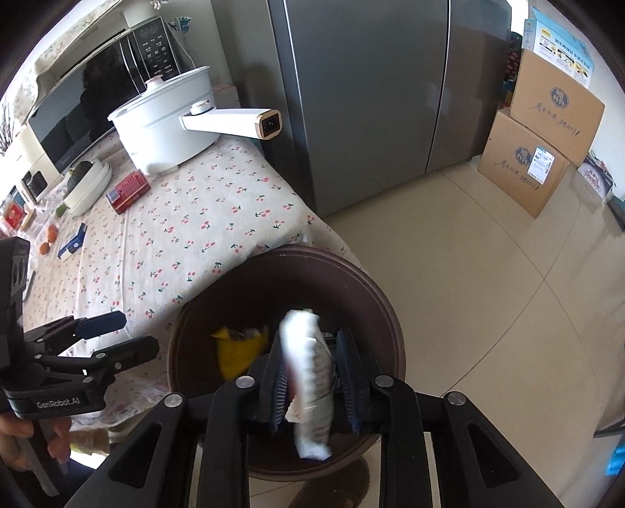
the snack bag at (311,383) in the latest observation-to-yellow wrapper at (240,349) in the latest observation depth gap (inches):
8.5
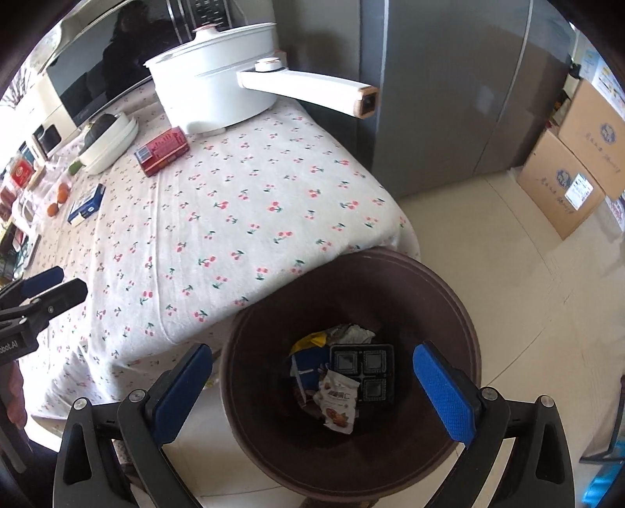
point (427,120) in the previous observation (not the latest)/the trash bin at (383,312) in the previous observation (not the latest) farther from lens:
point (427,120) in the previous observation (not the latest)
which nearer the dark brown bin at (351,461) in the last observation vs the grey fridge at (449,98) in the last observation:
dark brown bin
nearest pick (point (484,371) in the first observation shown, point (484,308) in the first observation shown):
point (484,371) in the first observation shown
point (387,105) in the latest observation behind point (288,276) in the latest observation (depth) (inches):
4.1
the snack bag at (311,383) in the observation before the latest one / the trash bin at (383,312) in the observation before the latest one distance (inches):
6.4
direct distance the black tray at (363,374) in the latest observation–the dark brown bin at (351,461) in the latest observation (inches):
7.5
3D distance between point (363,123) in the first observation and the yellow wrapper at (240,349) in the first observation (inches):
19.2
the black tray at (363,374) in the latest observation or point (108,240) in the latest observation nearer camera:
point (108,240) in the latest observation
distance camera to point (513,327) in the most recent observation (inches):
18.0
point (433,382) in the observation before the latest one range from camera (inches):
17.0
